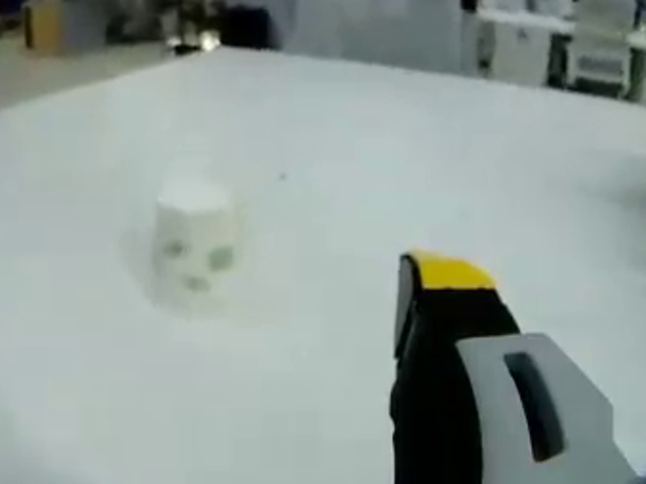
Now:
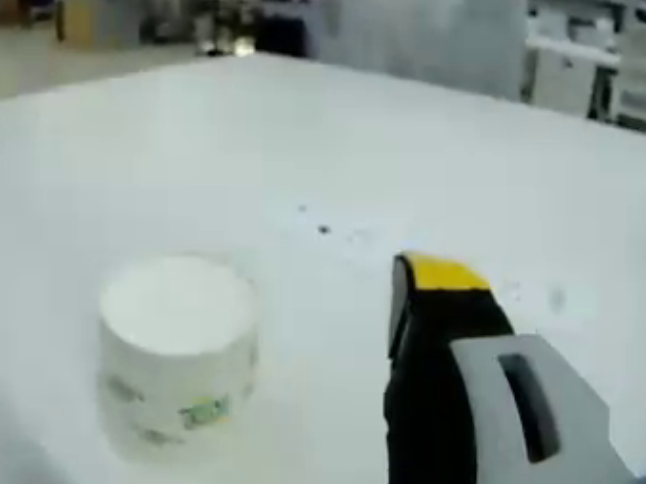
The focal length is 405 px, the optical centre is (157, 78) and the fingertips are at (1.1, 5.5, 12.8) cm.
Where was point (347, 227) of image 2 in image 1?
[320, 210]
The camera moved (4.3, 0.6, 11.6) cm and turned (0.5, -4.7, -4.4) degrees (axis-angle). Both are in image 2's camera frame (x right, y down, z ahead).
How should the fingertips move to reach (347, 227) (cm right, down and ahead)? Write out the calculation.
In image 1: (320, 210)
Lens distortion: too large to triangulate
Estimated depth ≈ 27.4 cm
Right of the camera ≈ 14.7 cm
Down from the camera ≈ 11.6 cm
From the fingertips = (right, down, depth) - fingertips = (14.7, 11.6, 27.4) - (1.1, 5.5, 12.8) = (13.6, 6.1, 14.6) cm
Would the fingertips close on that exact spot? no
